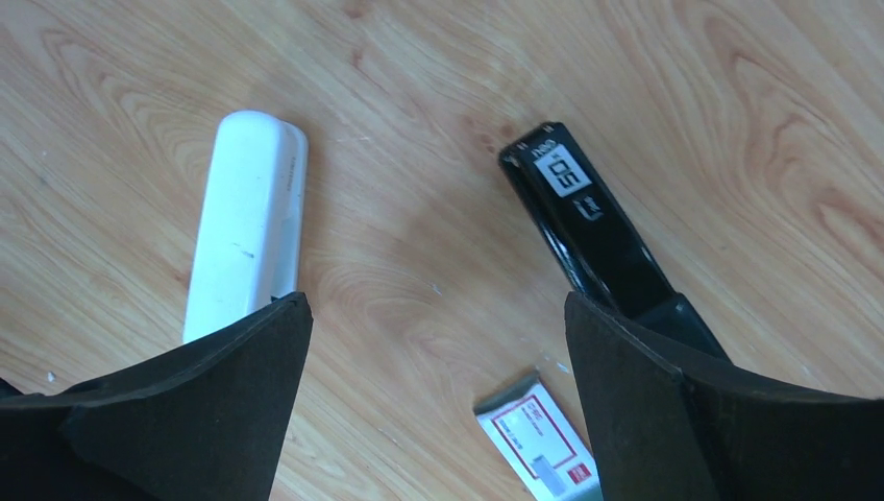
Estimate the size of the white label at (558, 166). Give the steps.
Physical size ≈ 1.9 cm
Edge pixels: (548, 152), (576, 190)
Size in pixels = sqrt((576 - 548)^2 + (190 - 152)^2) = 47 px
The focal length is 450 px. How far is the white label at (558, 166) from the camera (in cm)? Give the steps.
Distance from the camera = focal length * physical size / size in pixels = 450 * 1.9 / 47 = 18.2 cm
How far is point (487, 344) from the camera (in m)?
0.235
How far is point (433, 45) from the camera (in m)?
0.206
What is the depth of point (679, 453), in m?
0.076
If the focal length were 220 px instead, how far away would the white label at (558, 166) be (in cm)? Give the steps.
Distance from the camera = focal length * physical size / size in pixels = 220 * 1.9 / 47 = 8.9 cm
